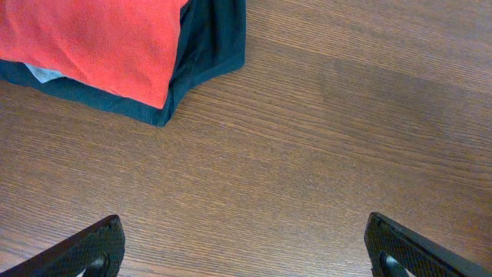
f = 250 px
<question>How far must I translate sideways so my jaws align with the dark garment at (212, 35)?
A. 0.034 m to the right
B. 0.034 m to the left</question>
<answer>B</answer>
<question>The gripper needs to line up with the red garment at (104, 41); what side-to-side move does that take?
A. 0.091 m to the left
B. 0.091 m to the right</question>
<answer>A</answer>
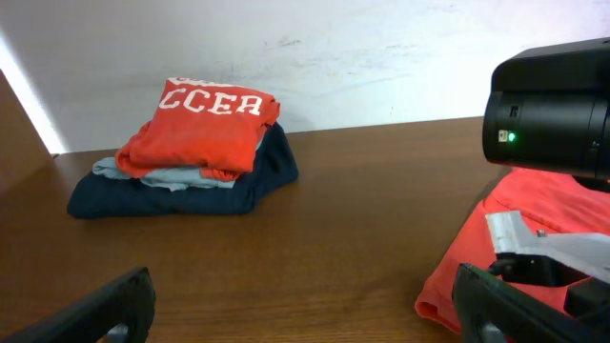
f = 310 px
<question>How far must I translate sideways so my jaws align with the navy garment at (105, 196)?
A. 0.268 m to the left
B. 0.268 m to the right</question>
<answer>A</answer>
<question>The gripper needs to line up with the T-shirt at (562, 208); what side-to-side move does that take?
A. 0.298 m to the right
B. 0.298 m to the left</question>
<answer>A</answer>
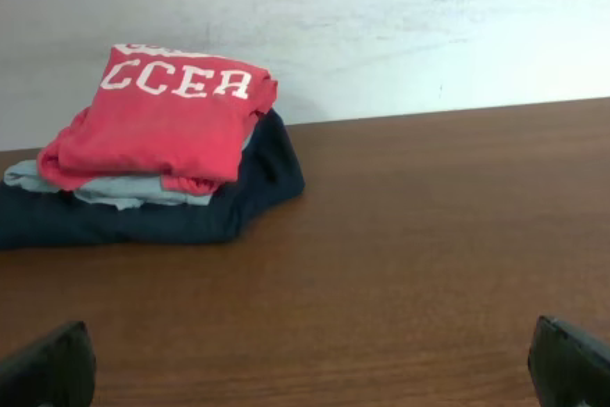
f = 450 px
<question>How far must I translate sideways so my jaws align with the navy garment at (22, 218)?
A. 0.268 m to the right
B. 0.268 m to the left</question>
<answer>B</answer>
